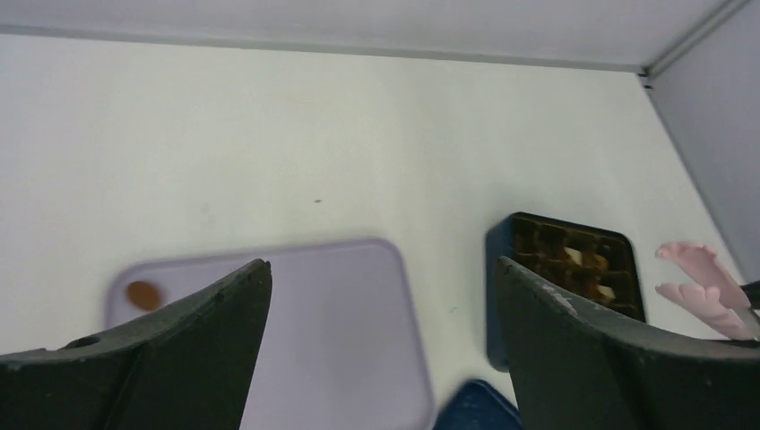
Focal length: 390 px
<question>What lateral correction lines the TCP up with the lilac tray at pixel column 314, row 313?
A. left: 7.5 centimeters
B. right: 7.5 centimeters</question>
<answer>A</answer>
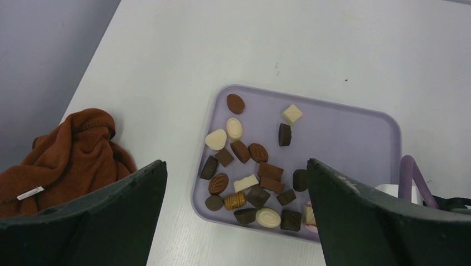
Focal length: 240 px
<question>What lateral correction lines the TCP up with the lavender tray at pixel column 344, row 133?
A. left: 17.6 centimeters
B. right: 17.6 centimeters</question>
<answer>B</answer>
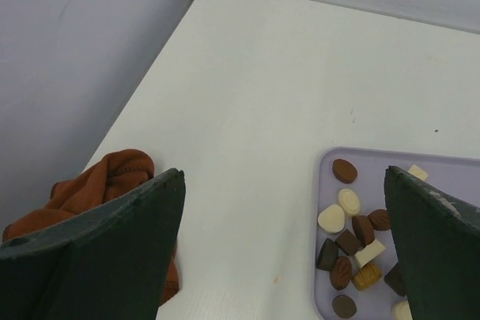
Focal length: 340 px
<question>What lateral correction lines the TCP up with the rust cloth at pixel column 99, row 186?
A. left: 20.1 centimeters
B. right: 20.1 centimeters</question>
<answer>A</answer>
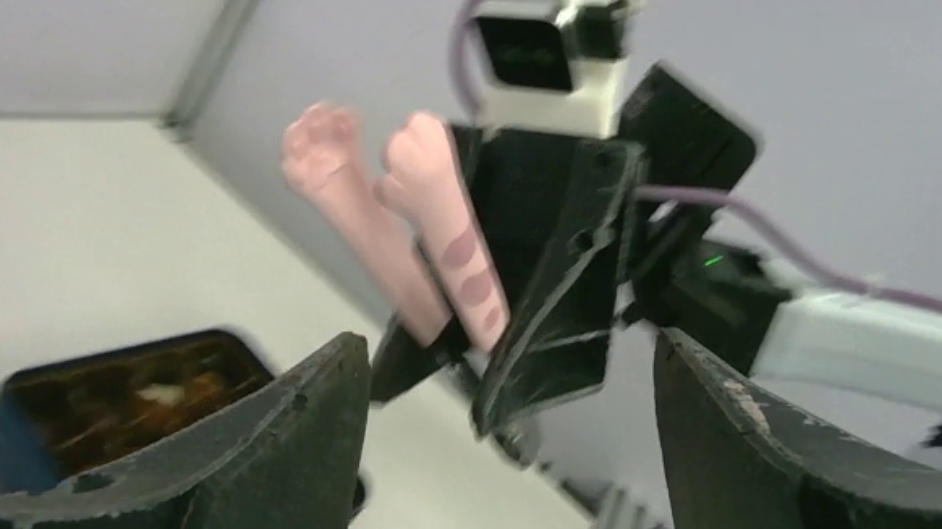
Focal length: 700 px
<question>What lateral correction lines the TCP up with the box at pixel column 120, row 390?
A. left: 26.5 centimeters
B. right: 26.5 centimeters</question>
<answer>A</answer>
